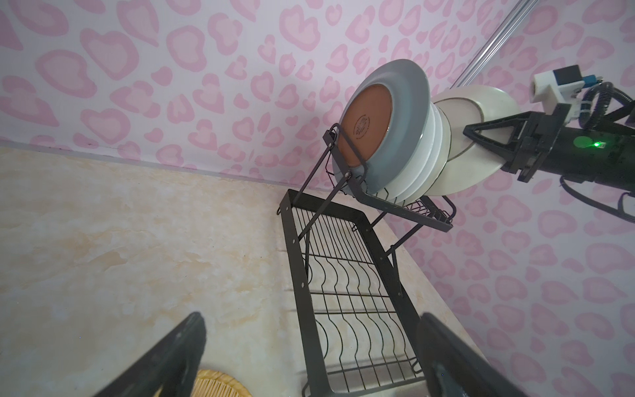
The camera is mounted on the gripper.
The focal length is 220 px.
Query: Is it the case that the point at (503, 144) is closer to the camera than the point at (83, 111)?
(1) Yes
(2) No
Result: (1) Yes
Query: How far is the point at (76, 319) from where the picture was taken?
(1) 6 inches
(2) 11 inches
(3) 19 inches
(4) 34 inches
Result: (2) 11 inches
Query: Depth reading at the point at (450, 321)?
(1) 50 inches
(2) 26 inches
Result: (2) 26 inches
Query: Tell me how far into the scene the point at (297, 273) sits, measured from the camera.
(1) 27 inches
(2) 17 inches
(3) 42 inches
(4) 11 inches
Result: (2) 17 inches
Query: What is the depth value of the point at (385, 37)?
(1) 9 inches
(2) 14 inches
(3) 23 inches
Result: (3) 23 inches
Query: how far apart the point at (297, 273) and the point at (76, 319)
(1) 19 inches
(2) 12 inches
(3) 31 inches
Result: (2) 12 inches
